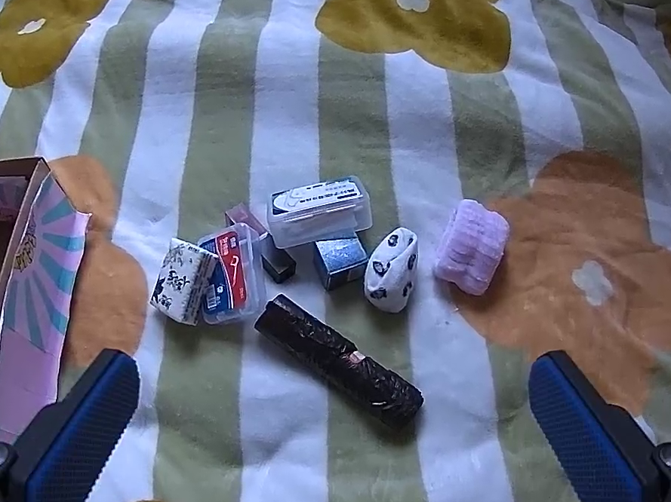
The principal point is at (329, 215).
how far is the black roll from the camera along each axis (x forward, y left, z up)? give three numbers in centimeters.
[35.0, -0.6, -10.8]
